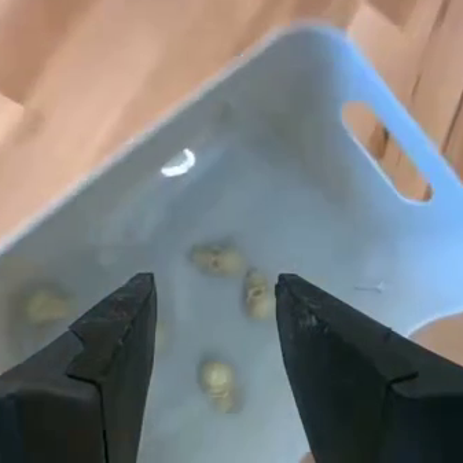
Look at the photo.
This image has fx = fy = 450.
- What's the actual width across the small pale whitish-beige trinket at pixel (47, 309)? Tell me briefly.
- It measures about 20 millimeters.
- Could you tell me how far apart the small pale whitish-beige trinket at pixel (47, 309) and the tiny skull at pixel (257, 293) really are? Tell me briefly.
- 109 millimeters
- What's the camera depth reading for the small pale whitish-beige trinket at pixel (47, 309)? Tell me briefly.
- Maybe 216 millimeters.
